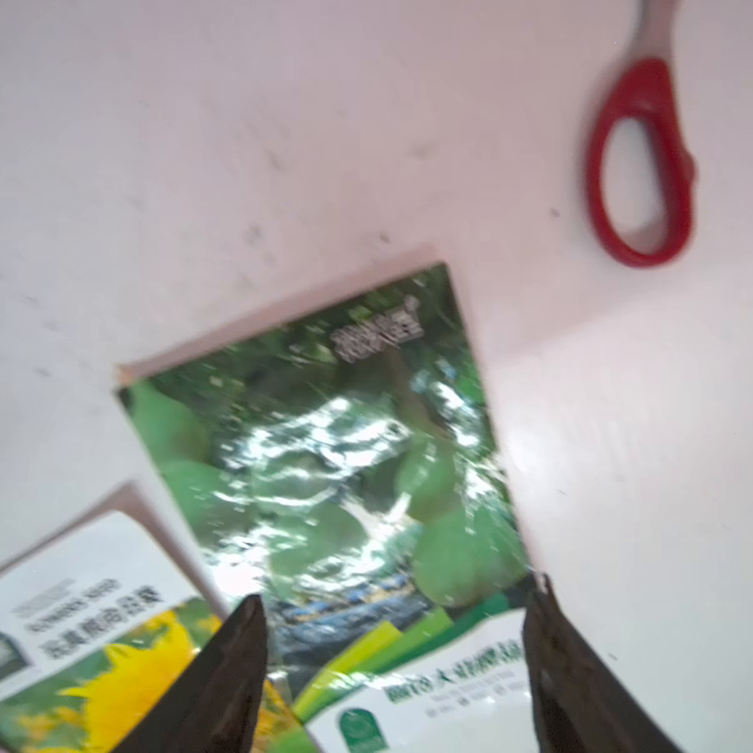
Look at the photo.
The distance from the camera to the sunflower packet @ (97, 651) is 16.9 centimeters.
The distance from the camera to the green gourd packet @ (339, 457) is 15.5 centimeters.
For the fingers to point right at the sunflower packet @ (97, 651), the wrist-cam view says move down.
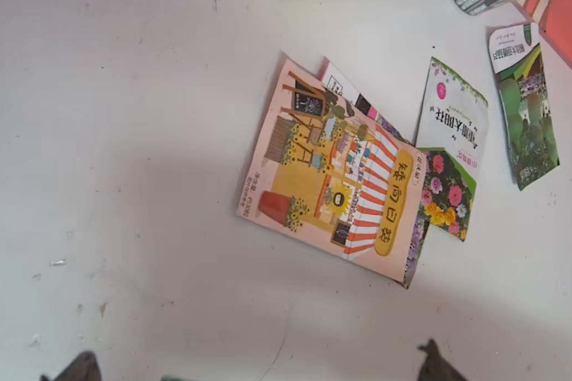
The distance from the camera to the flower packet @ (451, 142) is 37.6 centimeters.
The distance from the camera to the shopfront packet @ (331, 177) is 29.4 centimeters.
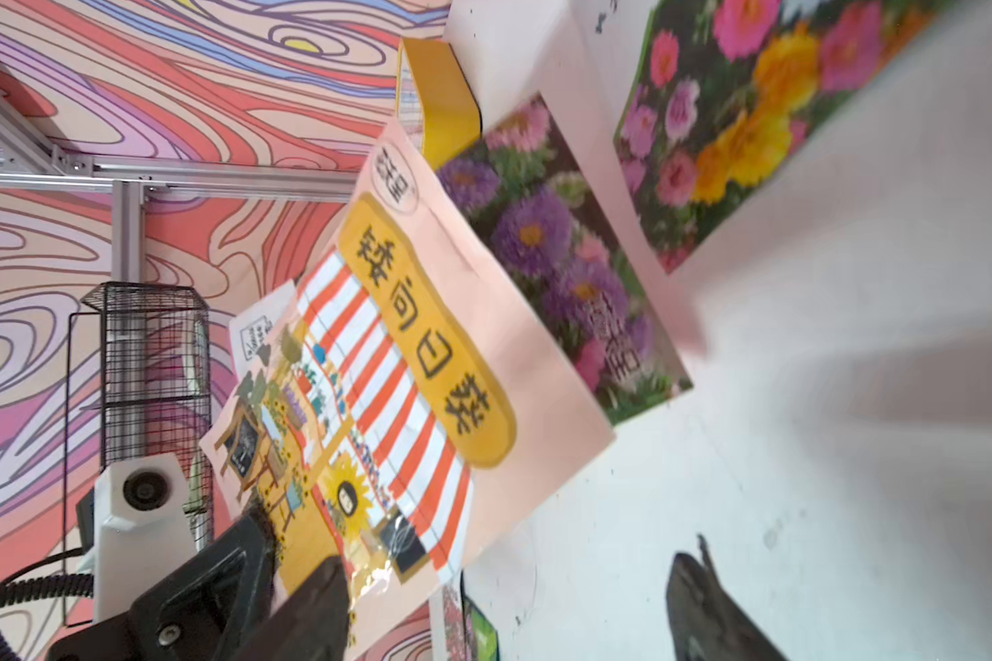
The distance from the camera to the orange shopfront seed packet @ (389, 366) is 14.5 centimeters.
